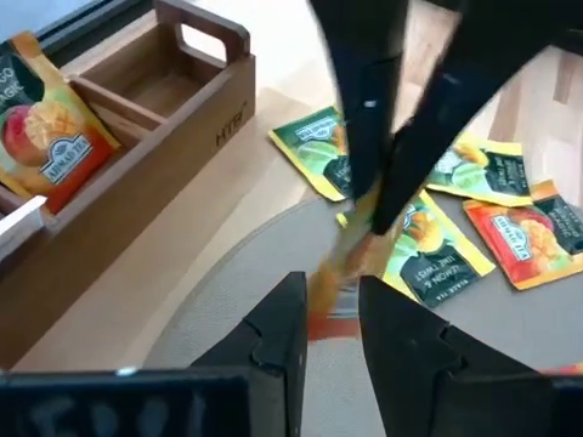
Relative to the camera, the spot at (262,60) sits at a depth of 33.4 cm.
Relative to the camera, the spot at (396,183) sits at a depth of 10.6 cm.
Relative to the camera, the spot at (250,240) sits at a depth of 23.2 cm.
